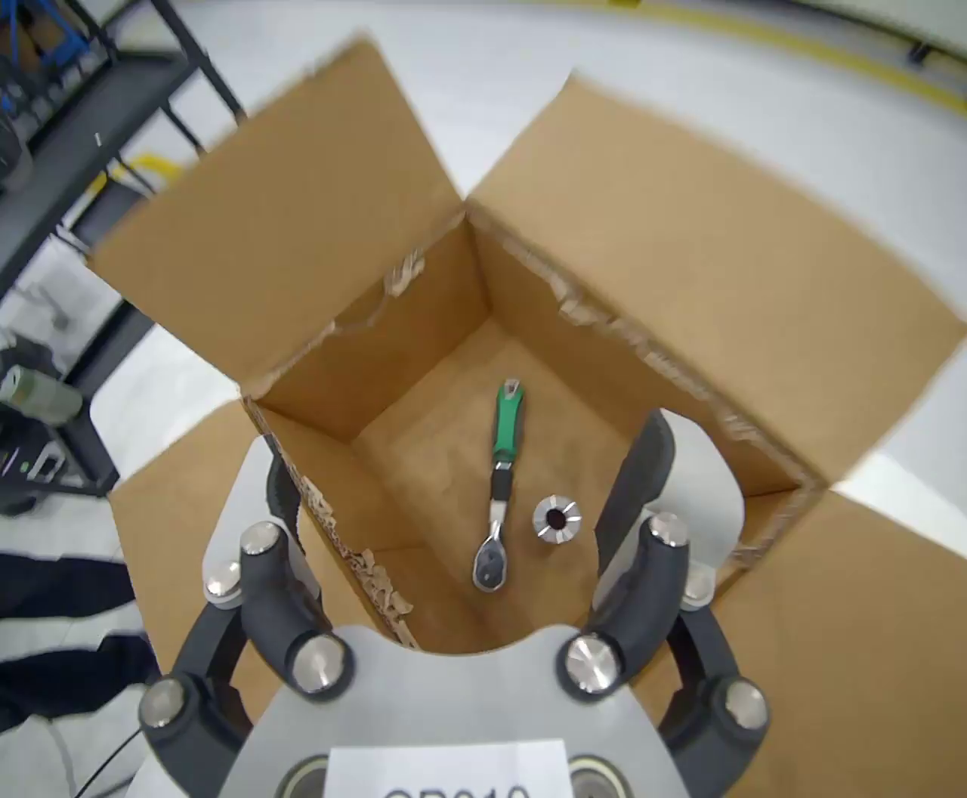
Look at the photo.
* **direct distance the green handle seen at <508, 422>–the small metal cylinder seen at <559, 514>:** 10 cm.
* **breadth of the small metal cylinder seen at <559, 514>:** 4 cm.
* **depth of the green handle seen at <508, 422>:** 37 cm.
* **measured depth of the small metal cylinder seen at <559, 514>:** 35 cm.
